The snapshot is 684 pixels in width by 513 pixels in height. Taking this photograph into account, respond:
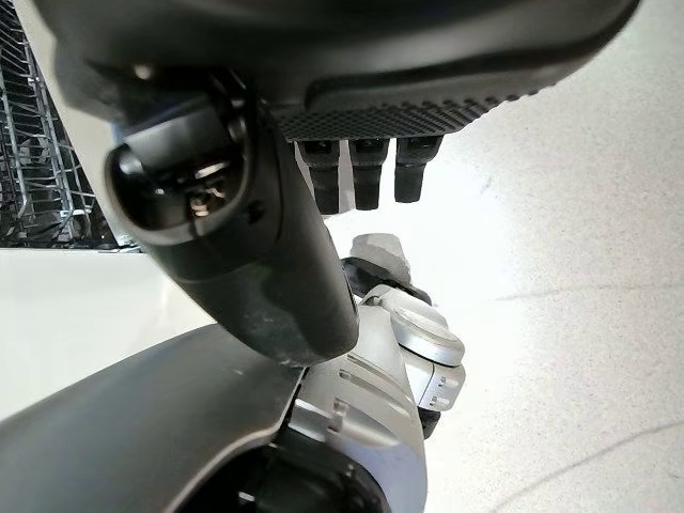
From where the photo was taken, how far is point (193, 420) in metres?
0.080

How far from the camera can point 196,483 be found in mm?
67

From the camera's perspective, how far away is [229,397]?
0.089 metres

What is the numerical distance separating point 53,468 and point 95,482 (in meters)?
0.012

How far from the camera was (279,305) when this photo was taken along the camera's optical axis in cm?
6.8

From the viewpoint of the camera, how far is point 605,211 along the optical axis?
0.544 m

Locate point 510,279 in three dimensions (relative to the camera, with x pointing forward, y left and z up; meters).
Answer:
(0.580, -0.305, -0.022)

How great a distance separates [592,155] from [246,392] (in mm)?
680

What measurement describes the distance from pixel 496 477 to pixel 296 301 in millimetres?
735

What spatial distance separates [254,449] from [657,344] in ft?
2.387

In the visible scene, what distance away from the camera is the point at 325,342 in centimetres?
8.7

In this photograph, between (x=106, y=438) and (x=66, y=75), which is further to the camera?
(x=106, y=438)

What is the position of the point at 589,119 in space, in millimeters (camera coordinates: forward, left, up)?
(546, -422, 251)

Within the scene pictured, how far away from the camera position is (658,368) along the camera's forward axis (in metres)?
0.541

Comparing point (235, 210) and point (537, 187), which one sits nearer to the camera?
point (235, 210)

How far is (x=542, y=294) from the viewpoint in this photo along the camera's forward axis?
0.570 metres

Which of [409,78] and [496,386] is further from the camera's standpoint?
[496,386]
